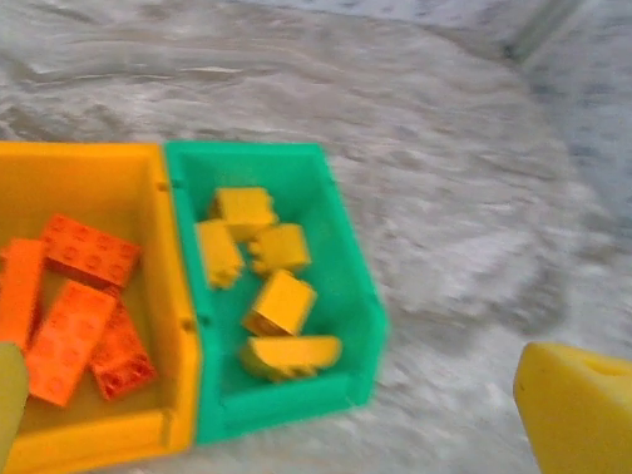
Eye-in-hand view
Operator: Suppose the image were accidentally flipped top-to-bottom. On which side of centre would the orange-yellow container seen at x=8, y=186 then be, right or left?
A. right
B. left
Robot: B
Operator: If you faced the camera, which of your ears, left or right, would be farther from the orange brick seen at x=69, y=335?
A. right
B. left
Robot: B
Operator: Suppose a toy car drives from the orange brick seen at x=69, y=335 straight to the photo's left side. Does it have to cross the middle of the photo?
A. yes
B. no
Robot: B
